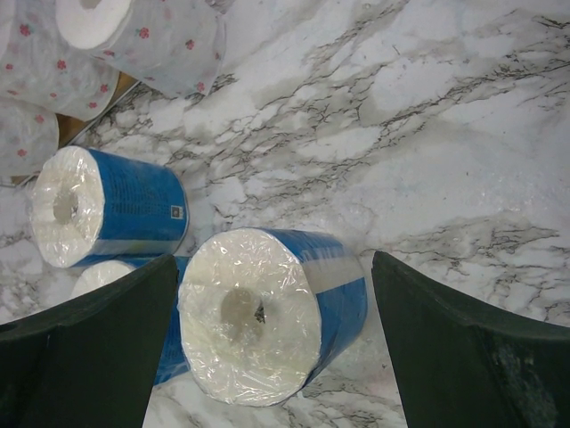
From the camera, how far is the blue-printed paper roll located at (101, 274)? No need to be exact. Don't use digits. Twenty-eight centimetres
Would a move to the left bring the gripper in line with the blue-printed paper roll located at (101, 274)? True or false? True
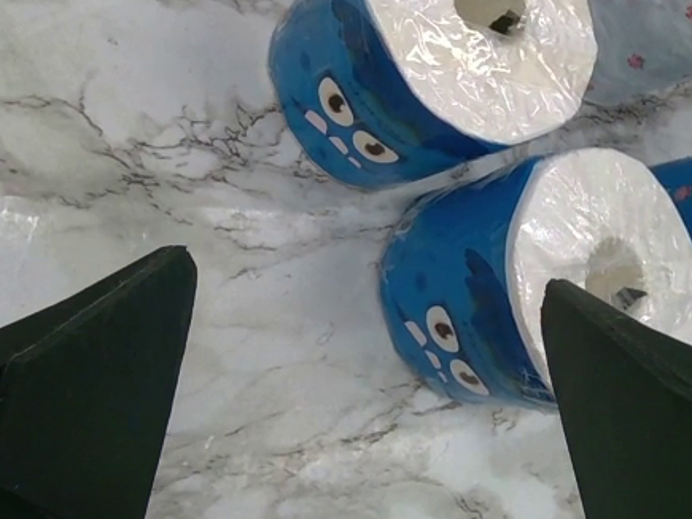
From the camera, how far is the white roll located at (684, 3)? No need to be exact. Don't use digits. Thirty-one centimetres
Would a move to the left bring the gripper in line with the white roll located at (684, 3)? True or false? False
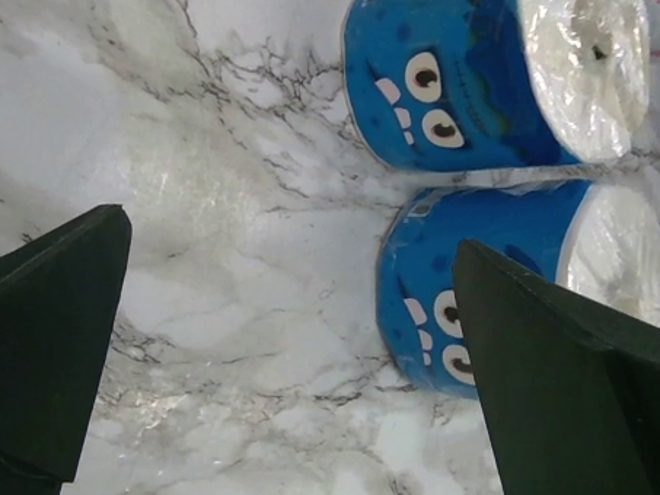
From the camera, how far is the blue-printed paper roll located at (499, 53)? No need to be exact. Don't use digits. Twenty-one centimetres
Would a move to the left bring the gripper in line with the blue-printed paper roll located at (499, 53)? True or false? False
